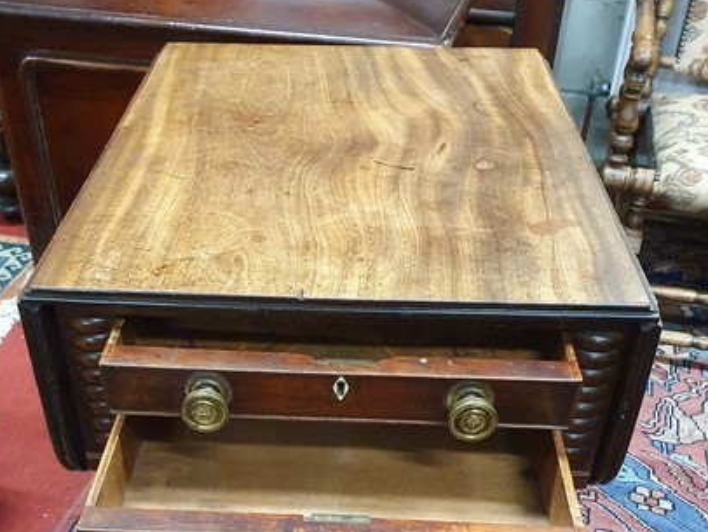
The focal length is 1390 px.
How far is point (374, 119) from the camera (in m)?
1.32
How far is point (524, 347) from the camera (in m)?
1.17
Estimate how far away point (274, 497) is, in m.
1.17
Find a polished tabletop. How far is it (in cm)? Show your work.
Location: (346, 185)
Opposite edges: (89, 180), (602, 190)
Apparent size = √((602 - 89)² + (190 - 180)²) = 513 px
Actual size ≈ 44.0 cm
Depth = focal length × actual size / apparent size = 1390 × 44.0 / 513 = 119.2 cm
